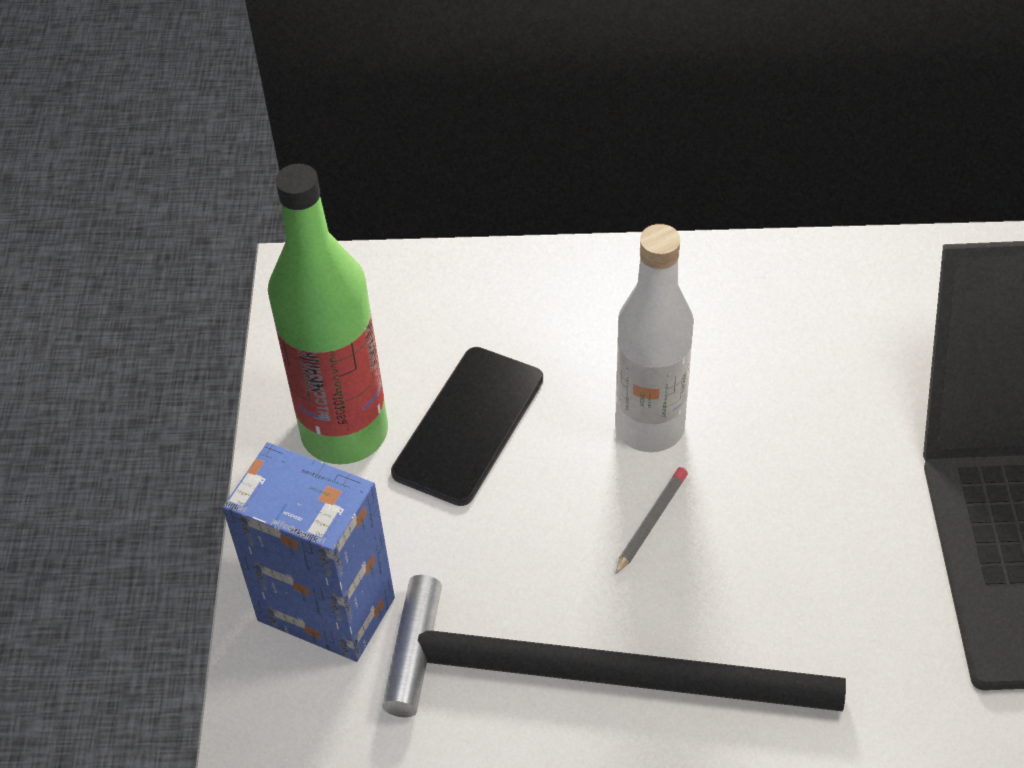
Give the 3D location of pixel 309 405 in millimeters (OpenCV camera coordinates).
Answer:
(-164, 17, 1333)

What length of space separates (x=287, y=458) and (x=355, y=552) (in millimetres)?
84

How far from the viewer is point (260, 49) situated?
1629mm

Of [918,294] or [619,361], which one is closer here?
[619,361]

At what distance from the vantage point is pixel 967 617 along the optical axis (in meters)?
1.27

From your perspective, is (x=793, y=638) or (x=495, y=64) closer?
(x=793, y=638)

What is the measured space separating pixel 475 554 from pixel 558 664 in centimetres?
13.3

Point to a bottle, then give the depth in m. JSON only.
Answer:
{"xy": [654, 348], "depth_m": 1.279}

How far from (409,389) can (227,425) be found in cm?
99.9

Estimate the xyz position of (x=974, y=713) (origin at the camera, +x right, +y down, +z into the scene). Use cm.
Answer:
(34.6, 24.7, 123.1)

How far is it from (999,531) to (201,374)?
1420 millimetres

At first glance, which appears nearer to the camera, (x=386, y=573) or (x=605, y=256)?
(x=386, y=573)

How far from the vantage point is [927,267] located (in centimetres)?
150.5

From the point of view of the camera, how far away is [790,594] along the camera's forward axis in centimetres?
129.9

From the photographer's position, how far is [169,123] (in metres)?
2.78

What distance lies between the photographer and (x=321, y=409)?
1.33 m

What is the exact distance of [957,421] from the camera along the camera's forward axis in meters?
1.34

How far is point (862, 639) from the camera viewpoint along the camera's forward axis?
1.27 metres
